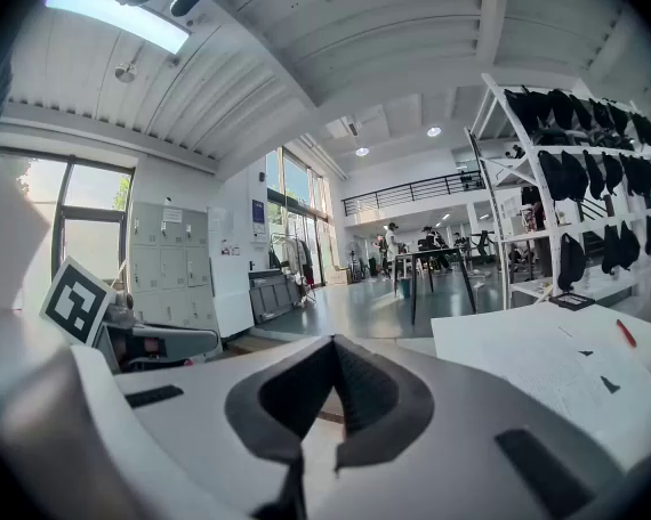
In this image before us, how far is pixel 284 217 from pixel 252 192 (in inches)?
43.88

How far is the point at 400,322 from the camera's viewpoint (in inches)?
66.68

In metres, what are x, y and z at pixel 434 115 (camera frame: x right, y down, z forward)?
(3.314, -4.411, 3.701)

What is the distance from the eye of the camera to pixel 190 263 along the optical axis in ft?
5.418

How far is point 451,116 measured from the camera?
11.960ft

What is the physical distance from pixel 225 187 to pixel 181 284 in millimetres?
1723

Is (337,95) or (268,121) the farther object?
(268,121)

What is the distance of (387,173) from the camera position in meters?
5.639

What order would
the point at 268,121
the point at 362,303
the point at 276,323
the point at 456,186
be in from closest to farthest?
the point at 268,121 < the point at 276,323 < the point at 362,303 < the point at 456,186

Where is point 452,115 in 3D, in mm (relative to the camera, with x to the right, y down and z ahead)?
(3960, -4502, 3562)

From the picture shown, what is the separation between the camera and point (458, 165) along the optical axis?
4656 millimetres

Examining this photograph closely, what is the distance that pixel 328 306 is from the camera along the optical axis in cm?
285.1

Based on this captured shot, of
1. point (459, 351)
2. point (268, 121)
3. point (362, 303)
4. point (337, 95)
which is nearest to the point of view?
point (459, 351)

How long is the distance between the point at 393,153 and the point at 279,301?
6136mm

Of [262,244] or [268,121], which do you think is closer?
[268,121]

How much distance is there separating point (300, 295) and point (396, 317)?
194.0 cm

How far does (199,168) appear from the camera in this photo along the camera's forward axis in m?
2.003

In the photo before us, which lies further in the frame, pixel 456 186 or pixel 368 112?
pixel 456 186

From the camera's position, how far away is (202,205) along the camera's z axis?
6.980ft

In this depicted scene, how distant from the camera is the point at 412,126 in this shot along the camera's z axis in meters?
4.255

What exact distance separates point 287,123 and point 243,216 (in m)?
1.676

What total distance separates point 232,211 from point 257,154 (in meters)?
1.017

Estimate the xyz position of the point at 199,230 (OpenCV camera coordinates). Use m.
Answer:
(-1.493, -0.328, 1.777)
